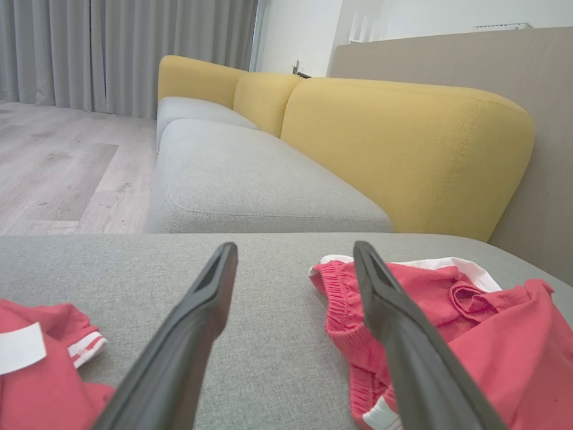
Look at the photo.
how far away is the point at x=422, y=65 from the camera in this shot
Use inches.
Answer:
45 inches
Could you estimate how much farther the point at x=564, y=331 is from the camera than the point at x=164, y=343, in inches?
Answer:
8 inches
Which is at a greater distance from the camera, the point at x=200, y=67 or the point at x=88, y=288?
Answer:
the point at x=200, y=67
